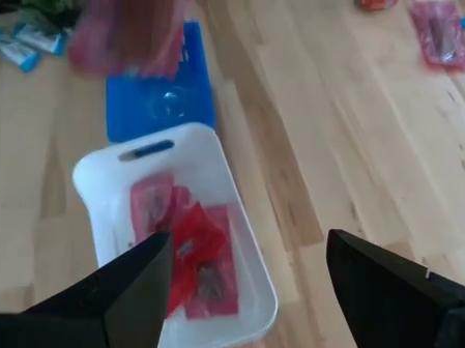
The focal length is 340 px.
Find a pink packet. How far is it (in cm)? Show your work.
Pixel: (436, 17)
Opposite edges: (420, 39), (462, 29)
Size in the image = sqrt((462 - 420)**2 + (39 - 29)**2) = 43 px
Actual size ~ 5.7 cm
Depth = focal length * actual size / size in the image = 340 * 5.7 / 43 = 45.1 cm
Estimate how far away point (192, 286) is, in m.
0.325
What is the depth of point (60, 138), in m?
0.417
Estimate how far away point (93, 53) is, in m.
0.162
